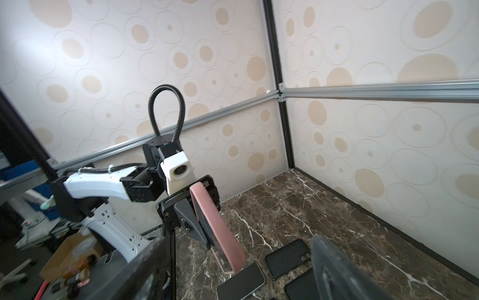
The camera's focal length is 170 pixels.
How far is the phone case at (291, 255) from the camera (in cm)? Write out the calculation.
Real span ≈ 14.8 cm
Edge pixels: (268, 269), (307, 246)
Apparent span = √((307 − 268)² + (269 − 246)²) = 45 px
Distance from the camera = focal length × real span ÷ apparent span = 170 × 14.8 ÷ 45 = 55.9 cm
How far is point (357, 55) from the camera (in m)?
0.50
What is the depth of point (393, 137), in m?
0.49
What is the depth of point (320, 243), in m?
0.08
